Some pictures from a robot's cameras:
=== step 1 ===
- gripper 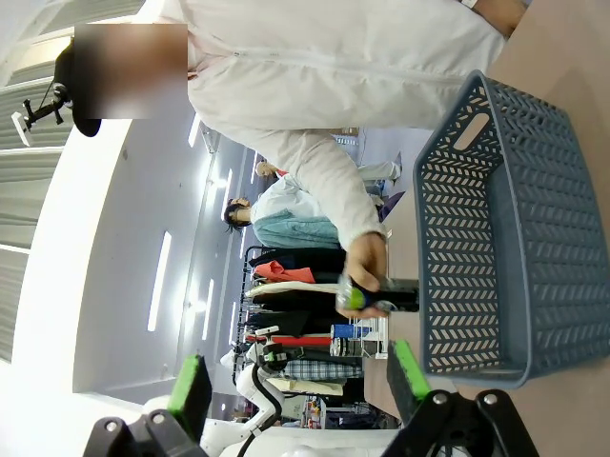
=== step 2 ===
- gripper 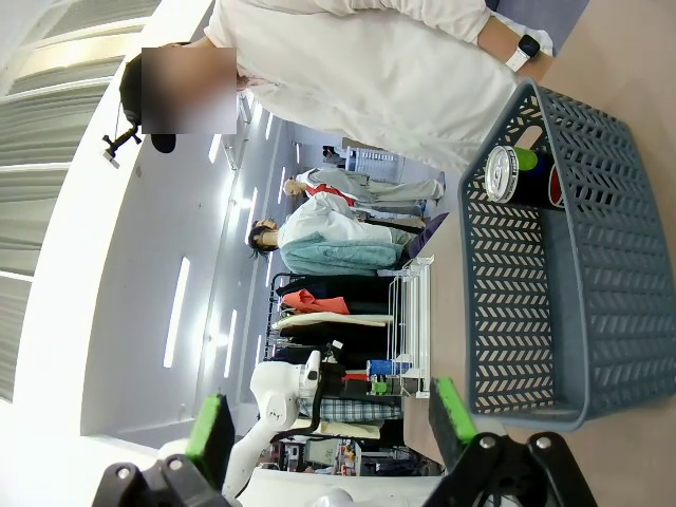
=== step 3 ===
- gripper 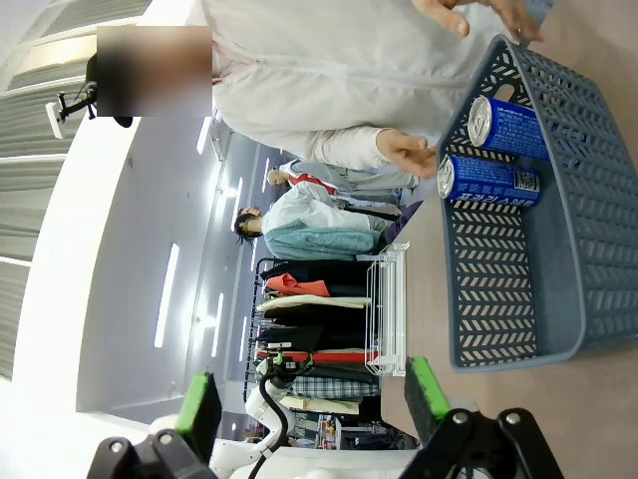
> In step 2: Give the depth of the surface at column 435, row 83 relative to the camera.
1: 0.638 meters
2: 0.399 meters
1
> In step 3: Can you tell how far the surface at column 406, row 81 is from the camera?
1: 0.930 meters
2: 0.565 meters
2
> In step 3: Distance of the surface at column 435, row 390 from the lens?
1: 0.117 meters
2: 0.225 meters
1
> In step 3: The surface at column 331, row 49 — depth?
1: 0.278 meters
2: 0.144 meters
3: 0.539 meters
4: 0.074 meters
3
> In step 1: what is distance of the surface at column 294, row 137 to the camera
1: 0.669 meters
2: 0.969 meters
1
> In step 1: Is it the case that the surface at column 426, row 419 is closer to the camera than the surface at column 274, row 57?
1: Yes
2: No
1
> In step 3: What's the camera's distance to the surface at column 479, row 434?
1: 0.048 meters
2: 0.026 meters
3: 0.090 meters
3
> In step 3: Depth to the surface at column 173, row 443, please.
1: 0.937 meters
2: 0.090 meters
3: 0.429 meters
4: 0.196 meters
2
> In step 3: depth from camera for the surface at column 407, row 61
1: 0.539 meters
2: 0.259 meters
1
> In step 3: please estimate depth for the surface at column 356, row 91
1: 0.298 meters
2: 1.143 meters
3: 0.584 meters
3
